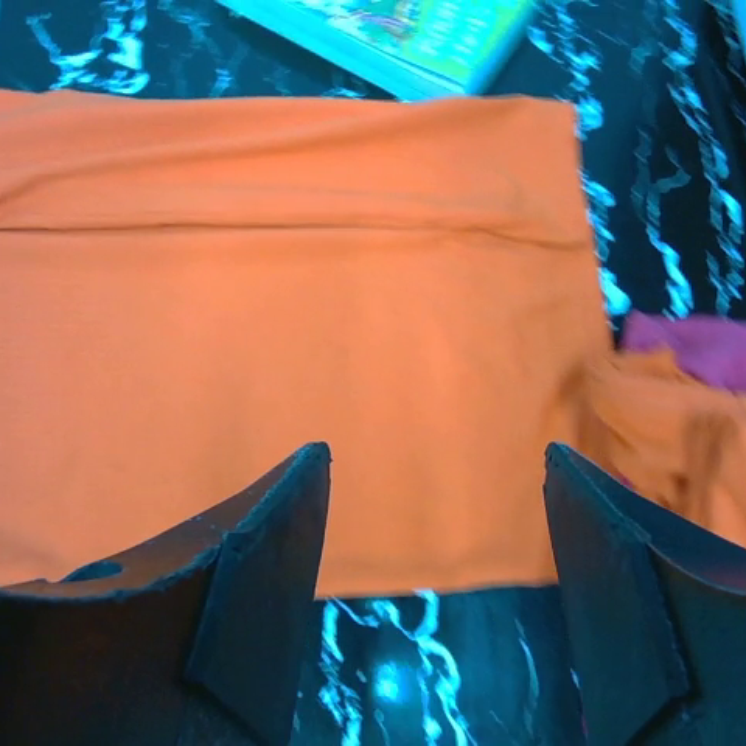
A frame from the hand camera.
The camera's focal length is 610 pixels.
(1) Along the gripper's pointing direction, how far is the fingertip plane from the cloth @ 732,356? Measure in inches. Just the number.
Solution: 5.0
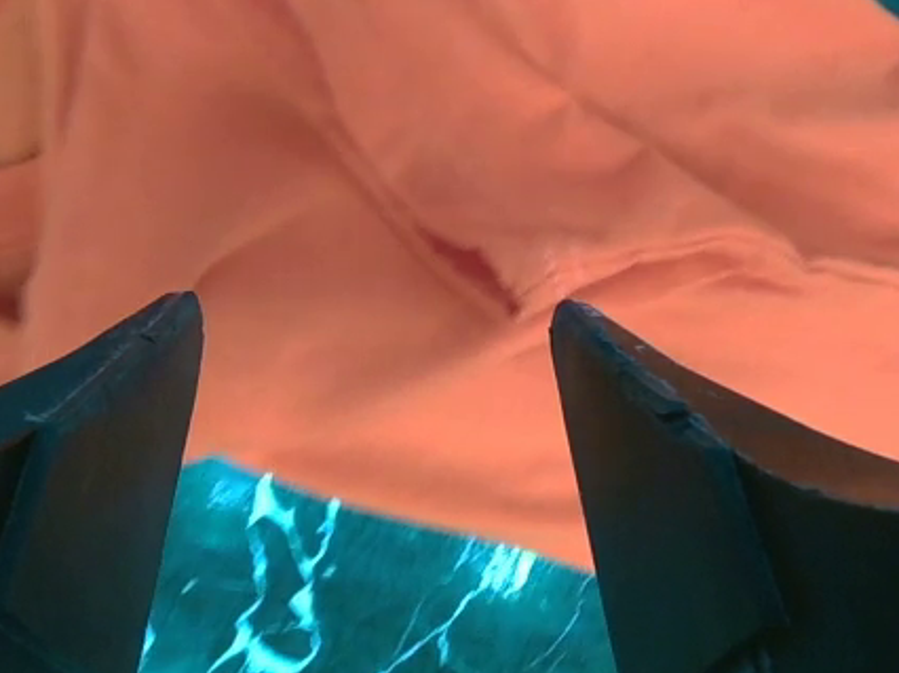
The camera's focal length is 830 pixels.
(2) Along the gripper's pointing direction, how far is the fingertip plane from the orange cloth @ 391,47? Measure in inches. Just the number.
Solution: 3.0
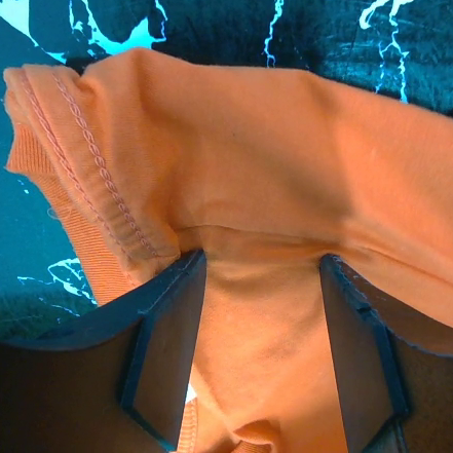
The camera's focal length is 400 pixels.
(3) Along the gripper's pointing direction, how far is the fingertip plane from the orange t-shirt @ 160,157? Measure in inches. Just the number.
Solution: 0.5
